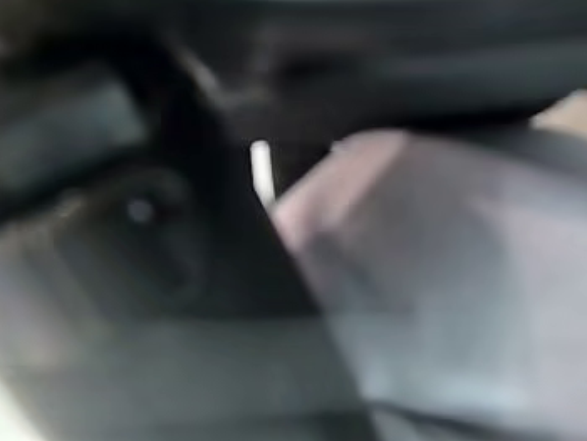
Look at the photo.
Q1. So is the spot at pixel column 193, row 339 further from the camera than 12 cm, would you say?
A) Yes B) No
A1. B

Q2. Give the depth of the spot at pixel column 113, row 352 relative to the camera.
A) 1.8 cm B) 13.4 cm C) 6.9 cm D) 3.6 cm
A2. C

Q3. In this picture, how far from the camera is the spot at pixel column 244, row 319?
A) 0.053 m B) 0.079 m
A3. B

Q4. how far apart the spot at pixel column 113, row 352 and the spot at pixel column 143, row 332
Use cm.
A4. 0.6 cm

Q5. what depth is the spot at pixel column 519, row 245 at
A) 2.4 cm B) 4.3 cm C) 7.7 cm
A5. C

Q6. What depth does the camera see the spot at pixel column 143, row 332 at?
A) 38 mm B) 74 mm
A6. B

